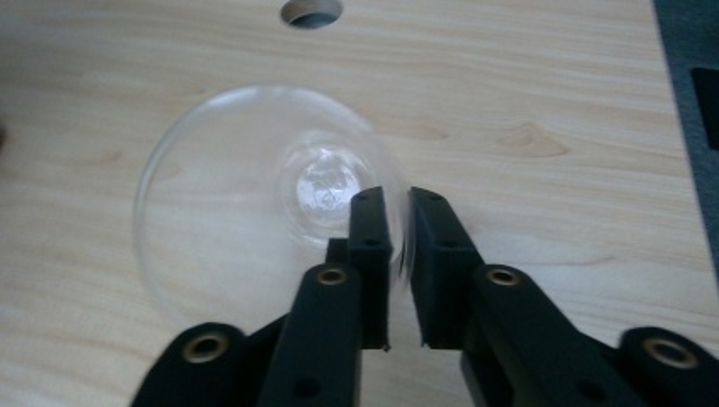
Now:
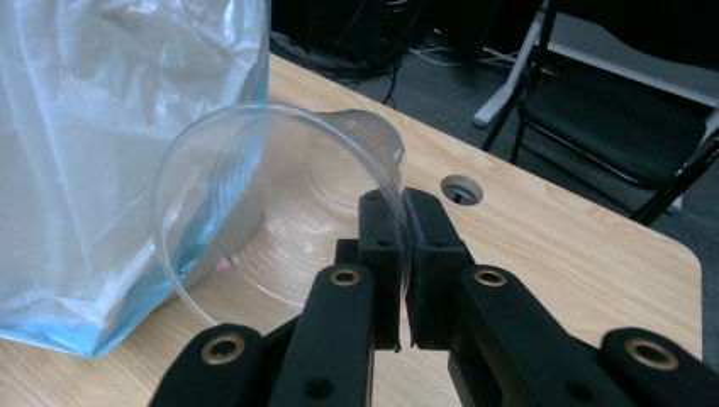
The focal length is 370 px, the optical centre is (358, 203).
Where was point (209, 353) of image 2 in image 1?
on the gripper
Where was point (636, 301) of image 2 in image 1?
[576, 66]
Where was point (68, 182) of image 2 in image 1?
out of view
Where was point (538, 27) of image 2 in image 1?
out of view
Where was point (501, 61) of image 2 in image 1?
out of view
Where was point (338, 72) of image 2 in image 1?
out of view
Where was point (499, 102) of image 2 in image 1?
out of view
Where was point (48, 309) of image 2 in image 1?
out of view
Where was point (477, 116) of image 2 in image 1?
out of view
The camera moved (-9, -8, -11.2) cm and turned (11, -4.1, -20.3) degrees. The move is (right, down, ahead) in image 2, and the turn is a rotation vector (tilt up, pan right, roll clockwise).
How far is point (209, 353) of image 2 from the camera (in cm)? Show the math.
Match in image 1: it moves with the camera, so can't triangulate
Depth: about 5.5 cm
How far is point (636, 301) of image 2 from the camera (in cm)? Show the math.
Match in image 1: (576, 66)
Lens distortion: small
Without the rotation = (576, 66) rotated by (-11, 4.1, 20.3) degrees = (628, 225)
Disparity in y = 225 - 301 = -76 px
Pixels from centre = 225 - 203 = 22 px
Depth = (focal length * move down - pixels from centre * move ahead) / disparity = (370 * (-8) - 22 * (-11.2)) / (-76) = (-2960 - (-246.4)) / (-76) = -2713.6 / (-76) = 35.7 cm
